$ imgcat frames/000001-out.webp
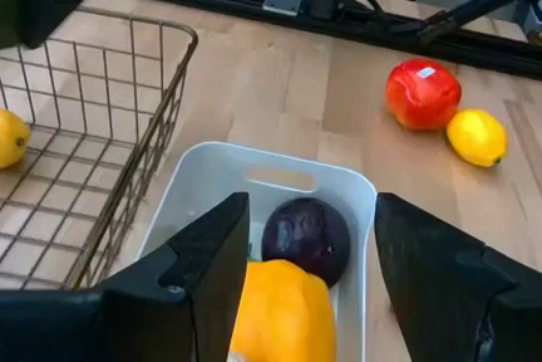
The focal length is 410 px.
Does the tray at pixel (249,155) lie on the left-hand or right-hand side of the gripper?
The answer is left.
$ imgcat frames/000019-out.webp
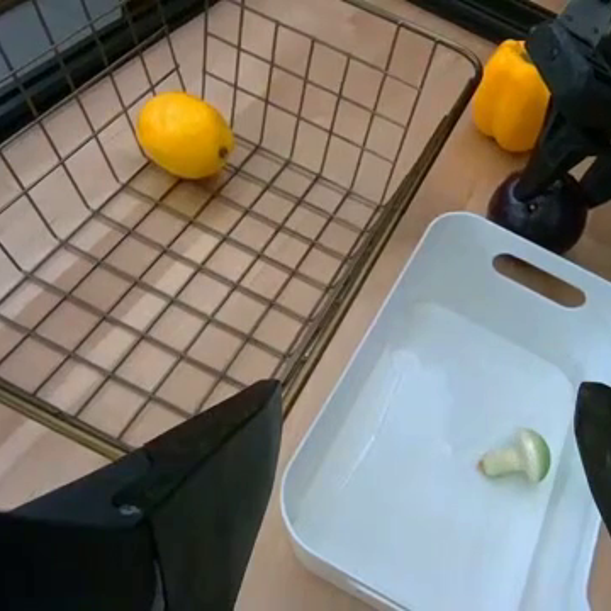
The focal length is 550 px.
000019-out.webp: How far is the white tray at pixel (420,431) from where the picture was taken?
It's roughly 31.6 cm from the lens.
